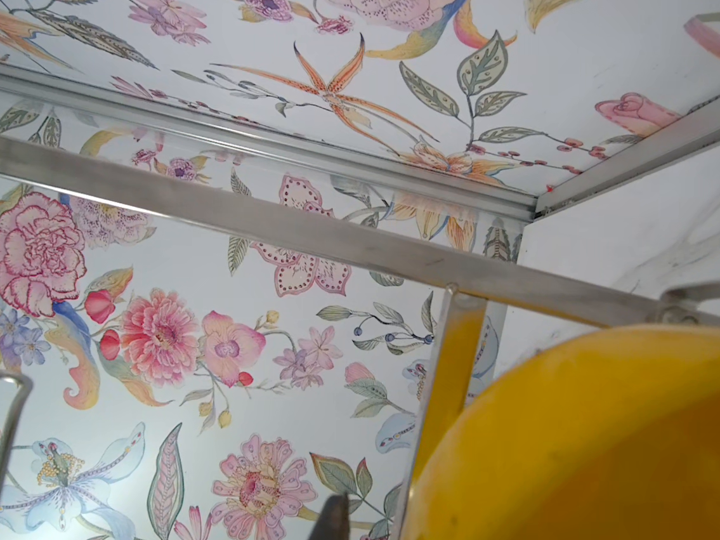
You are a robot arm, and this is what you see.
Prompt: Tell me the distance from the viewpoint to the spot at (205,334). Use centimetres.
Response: 64.0 centimeters.

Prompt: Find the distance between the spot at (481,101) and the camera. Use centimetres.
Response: 38.3 centimeters.

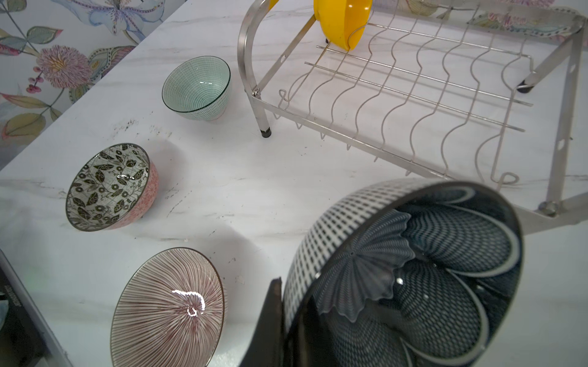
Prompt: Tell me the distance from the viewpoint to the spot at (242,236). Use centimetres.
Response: 27.5 centimeters.

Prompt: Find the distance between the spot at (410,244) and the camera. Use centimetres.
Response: 11.8 centimeters.

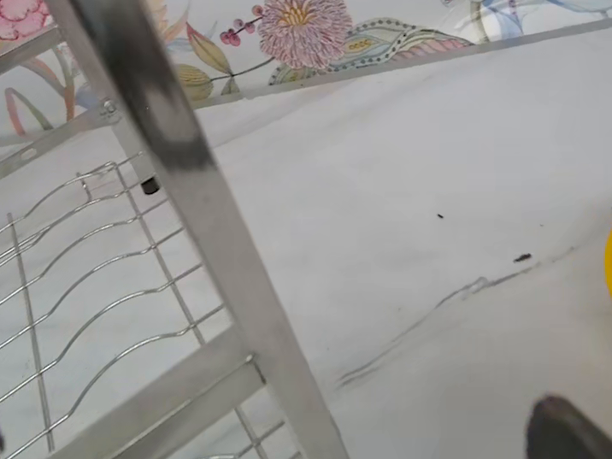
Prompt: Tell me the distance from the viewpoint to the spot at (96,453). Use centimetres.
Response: 14.5 centimeters.

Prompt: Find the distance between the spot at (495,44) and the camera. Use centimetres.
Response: 49.8 centimeters.

